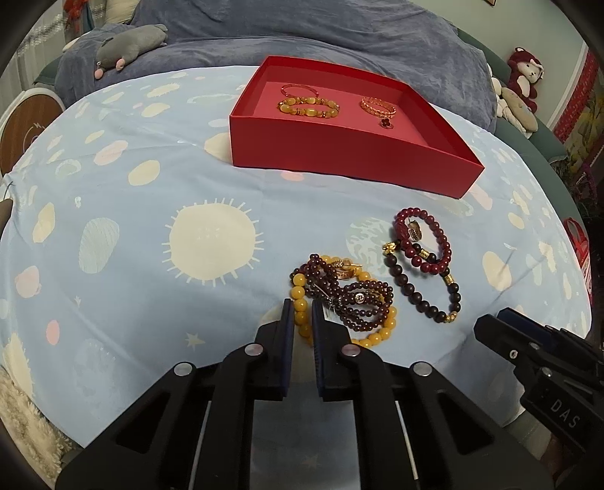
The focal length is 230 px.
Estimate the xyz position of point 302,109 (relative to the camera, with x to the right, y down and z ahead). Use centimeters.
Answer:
(0.0, -16.3, 24.5)

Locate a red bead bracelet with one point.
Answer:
(438, 241)

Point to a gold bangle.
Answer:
[377,106]

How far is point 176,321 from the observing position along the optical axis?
0.112 metres

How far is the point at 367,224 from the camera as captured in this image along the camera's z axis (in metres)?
0.170

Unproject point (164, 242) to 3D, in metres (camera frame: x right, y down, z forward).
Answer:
(-0.092, -0.002, 0.137)

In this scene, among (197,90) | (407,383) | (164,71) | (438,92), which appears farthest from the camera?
(438,92)

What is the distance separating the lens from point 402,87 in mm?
304

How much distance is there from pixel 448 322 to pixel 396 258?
0.061 meters

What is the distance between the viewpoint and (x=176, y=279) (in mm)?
125

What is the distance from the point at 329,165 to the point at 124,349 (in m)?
0.200

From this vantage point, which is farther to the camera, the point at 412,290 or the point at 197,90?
the point at 197,90

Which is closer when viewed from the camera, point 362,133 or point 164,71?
point 362,133

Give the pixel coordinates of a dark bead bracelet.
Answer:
(411, 294)

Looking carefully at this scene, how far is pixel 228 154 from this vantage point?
19.2cm

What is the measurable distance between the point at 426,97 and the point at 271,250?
1.022 meters

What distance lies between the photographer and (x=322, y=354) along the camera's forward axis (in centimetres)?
8.0

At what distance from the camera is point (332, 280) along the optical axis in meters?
0.134

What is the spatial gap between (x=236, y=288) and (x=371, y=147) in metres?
0.142

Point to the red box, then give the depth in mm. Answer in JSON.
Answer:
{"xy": [339, 147], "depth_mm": 168}

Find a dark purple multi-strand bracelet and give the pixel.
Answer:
[355, 301]

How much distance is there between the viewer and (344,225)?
0.166 m

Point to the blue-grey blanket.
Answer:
[302,34]
